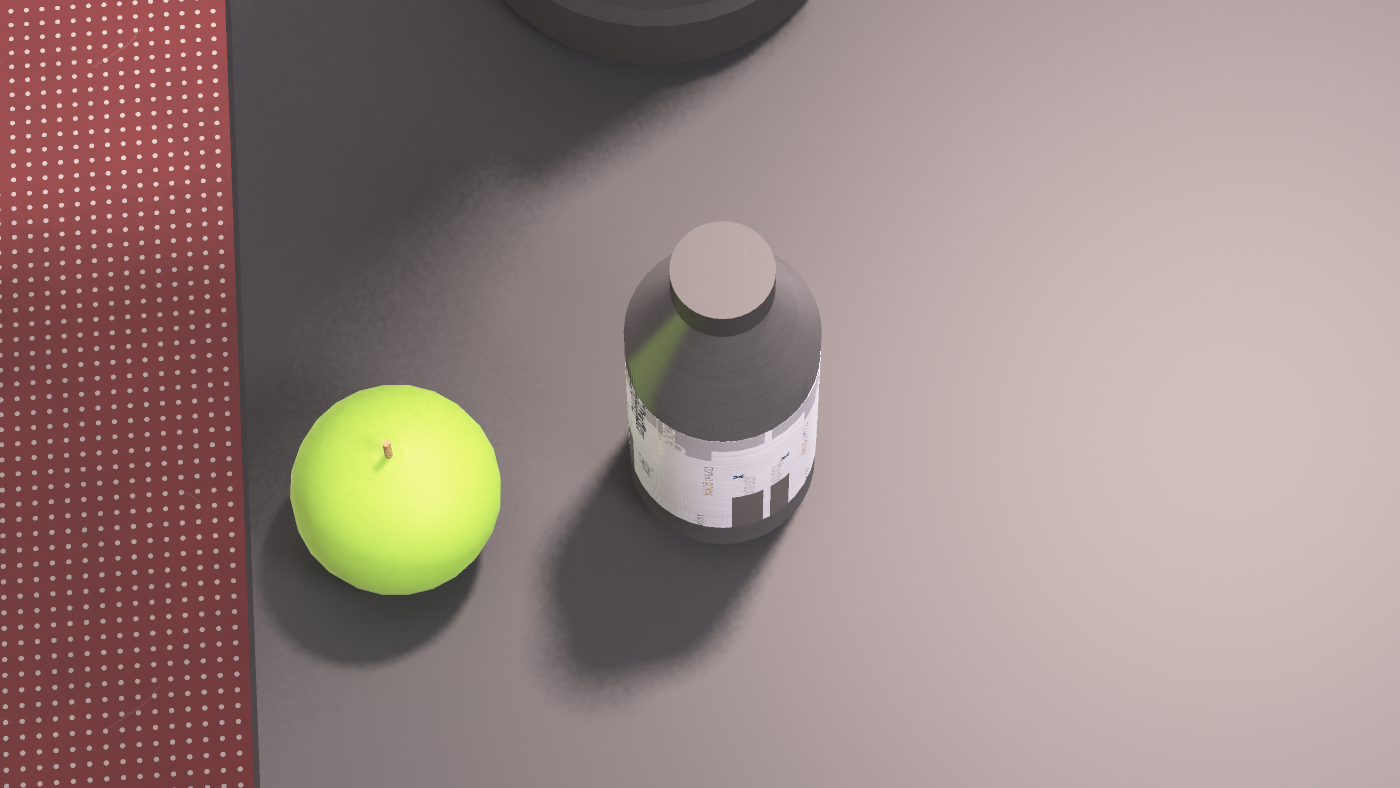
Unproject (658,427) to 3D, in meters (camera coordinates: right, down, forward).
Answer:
(-0.012, 0.010, 1.244)

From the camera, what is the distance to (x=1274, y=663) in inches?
51.24

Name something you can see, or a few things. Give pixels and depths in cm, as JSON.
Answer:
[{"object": "bottle", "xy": [722, 386], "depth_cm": 121.4}]

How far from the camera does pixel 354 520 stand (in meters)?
1.264

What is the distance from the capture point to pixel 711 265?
1.192 metres

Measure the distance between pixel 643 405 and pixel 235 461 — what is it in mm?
967

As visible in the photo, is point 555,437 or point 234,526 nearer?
point 555,437

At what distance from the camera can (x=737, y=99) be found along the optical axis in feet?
4.509

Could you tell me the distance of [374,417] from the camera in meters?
1.272

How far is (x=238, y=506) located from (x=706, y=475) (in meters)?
0.941

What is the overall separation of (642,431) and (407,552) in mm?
79

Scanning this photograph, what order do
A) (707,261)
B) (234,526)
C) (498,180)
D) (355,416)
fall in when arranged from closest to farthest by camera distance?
(707,261), (355,416), (498,180), (234,526)

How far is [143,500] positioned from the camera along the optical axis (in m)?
2.174

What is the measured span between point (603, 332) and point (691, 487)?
3.47 inches

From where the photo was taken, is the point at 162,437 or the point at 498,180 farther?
the point at 162,437

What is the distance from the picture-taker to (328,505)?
4.158 feet

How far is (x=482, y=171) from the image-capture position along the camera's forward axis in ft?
4.479

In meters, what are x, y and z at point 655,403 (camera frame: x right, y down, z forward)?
(-0.013, 0.003, 1.229)
